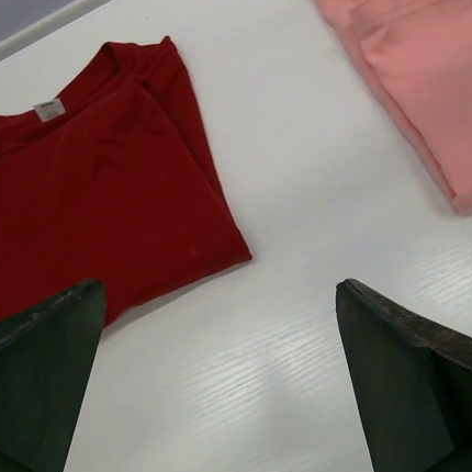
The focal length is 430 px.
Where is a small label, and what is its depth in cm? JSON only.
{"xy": [48, 110], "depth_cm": 41.6}
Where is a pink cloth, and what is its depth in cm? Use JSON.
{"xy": [468, 55], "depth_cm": 33.9}
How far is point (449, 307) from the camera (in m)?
0.294
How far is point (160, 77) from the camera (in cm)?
39.7
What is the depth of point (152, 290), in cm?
32.4
